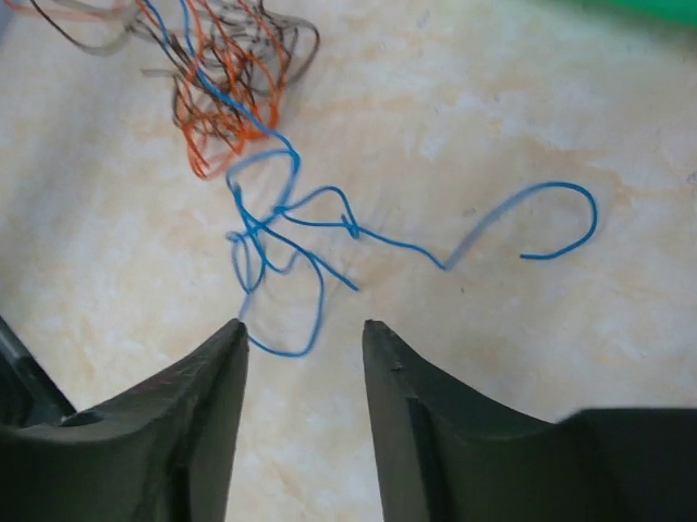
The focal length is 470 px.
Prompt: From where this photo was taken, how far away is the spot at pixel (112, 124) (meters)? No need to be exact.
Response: Looks like 0.37 meters.

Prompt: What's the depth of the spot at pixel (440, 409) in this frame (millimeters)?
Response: About 78 millimeters.

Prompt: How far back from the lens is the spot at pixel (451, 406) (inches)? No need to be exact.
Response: About 3 inches from the camera.

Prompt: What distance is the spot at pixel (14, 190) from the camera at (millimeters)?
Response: 414 millimeters from the camera.

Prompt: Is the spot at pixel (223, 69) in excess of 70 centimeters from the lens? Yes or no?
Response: no

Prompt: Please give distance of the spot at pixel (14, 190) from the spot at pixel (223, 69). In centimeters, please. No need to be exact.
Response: About 27 centimeters.

